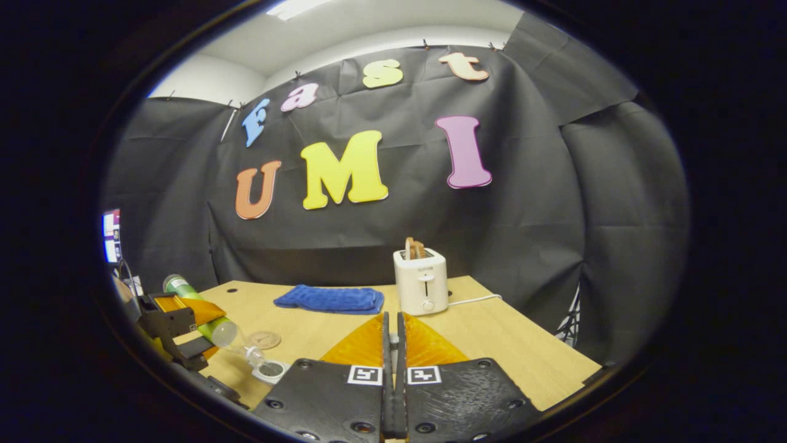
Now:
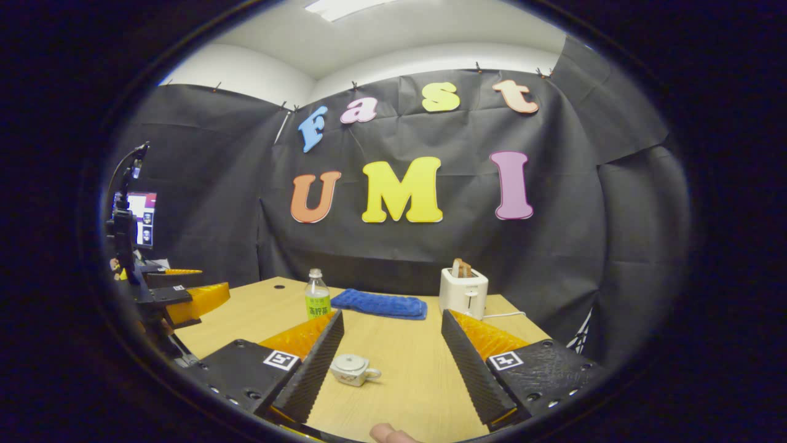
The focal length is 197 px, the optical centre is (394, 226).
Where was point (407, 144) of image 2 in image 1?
[346, 122]
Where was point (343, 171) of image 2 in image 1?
[283, 159]
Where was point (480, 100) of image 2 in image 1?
[425, 72]
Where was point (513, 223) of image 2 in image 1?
[470, 192]
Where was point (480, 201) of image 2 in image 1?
[429, 171]
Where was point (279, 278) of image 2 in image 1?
[234, 281]
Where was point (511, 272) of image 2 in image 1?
[477, 248]
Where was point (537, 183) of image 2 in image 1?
[494, 150]
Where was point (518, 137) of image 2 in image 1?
[467, 103]
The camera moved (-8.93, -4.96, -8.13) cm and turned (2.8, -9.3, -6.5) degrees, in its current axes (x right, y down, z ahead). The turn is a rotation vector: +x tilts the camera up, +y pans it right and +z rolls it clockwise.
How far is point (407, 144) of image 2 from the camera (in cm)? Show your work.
Same point in image 1: (346, 122)
Lens distortion: too large to triangulate
Depth ≈ 83.4 cm
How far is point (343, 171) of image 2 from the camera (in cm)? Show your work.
Same point in image 1: (283, 159)
Lens distortion: too large to triangulate
Depth ≈ 91.7 cm
